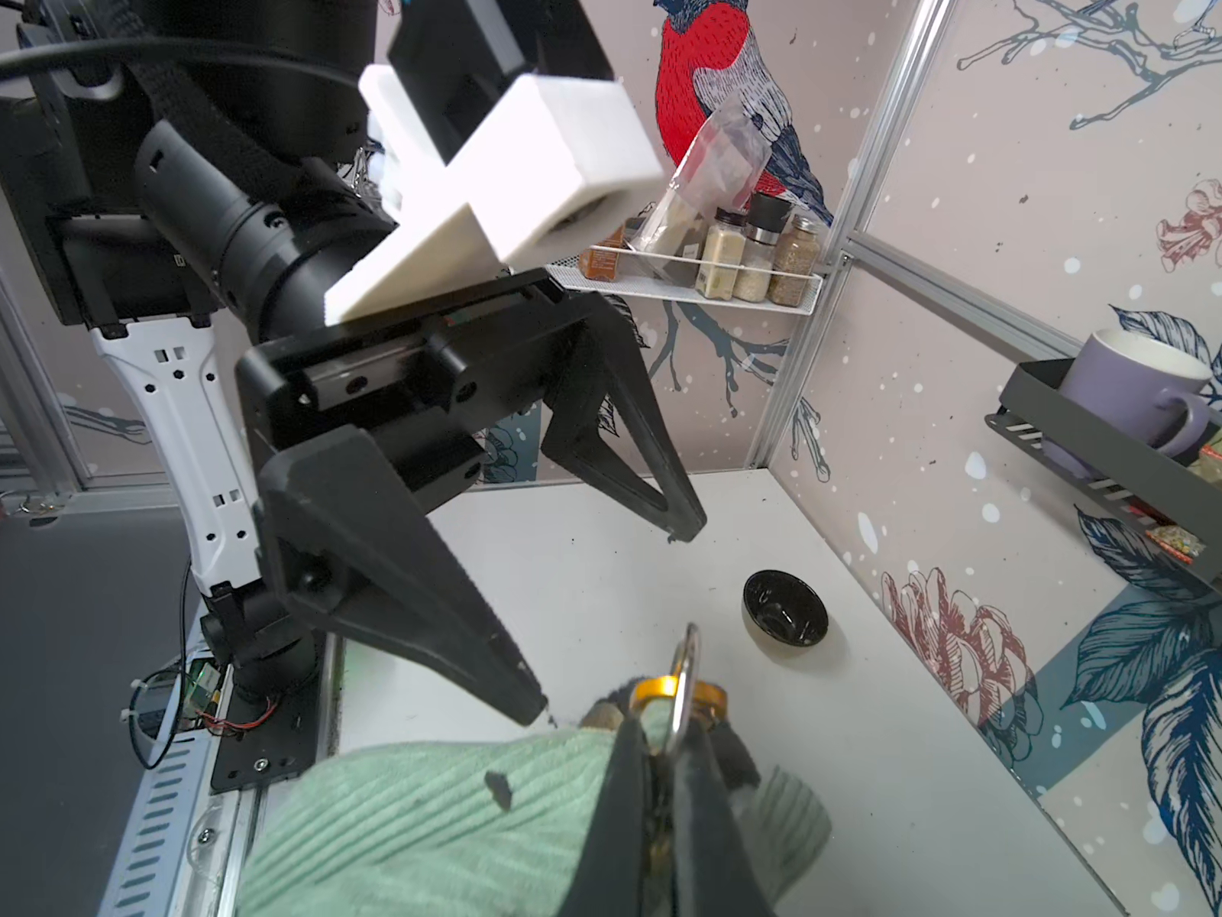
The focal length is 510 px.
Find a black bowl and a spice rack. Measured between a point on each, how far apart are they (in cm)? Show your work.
Black bowl: at (781, 603), depth ~ 70.4 cm
Spice rack: at (634, 281), depth ~ 67.2 cm
Difference across the image ~ 44.7 cm
Depth difference = 70.4 - 67.2 = 3.2 cm
Total distance = sqrt(difference across the image**2 + depth difference**2) = sqrt(44.7**2 + 3.2**2) = 44.8 cm
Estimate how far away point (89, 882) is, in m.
0.376
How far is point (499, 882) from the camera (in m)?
0.102
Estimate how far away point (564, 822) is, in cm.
10.4
